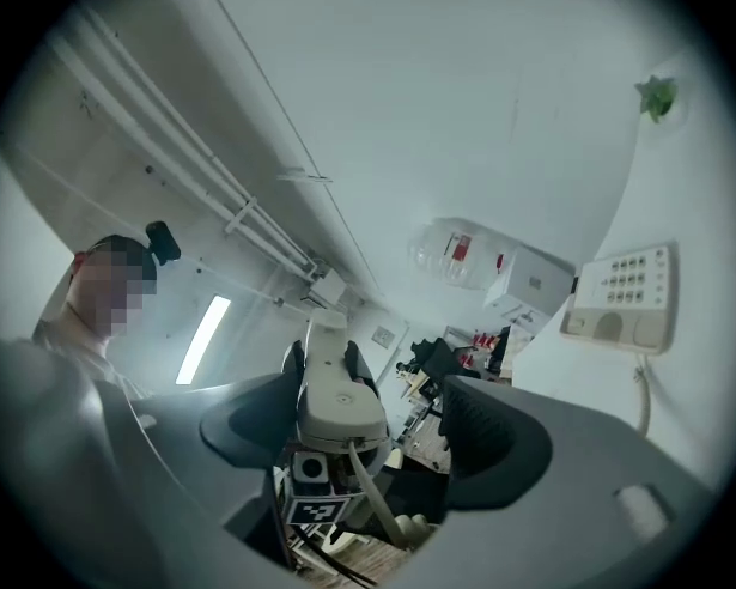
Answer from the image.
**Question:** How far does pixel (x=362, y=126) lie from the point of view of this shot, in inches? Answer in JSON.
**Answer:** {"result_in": 24.3}

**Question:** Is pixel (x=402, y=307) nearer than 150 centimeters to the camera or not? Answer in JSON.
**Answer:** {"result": false}

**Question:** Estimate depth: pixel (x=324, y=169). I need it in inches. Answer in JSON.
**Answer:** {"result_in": 40.6}

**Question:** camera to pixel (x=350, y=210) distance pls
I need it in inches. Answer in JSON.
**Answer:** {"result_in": 53.5}

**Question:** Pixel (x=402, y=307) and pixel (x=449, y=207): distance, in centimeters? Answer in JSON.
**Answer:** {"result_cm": 283.3}

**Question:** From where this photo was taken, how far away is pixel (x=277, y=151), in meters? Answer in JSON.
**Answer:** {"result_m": 1.114}

